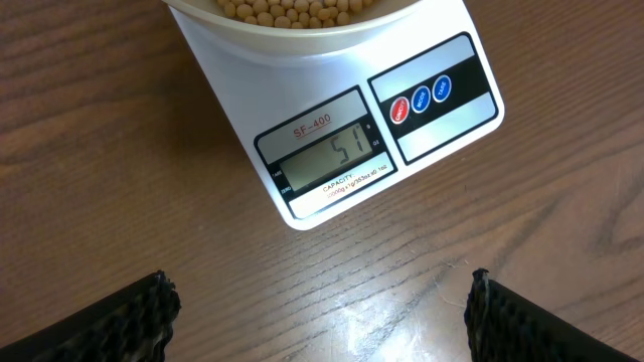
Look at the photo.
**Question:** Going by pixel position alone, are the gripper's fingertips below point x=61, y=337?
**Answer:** No.

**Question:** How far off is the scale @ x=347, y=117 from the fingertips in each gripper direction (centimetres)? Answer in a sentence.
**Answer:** Move the gripper 1.4 centimetres right, 2.3 centimetres up and 11.3 centimetres forward.

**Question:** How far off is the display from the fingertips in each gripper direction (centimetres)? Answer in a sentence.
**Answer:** Move the gripper 1.3 centimetres right, 0.7 centimetres up and 10.8 centimetres forward.

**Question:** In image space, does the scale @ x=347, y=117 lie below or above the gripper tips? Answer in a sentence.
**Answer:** The scale @ x=347, y=117 appears above the gripper tips in the 2D image.

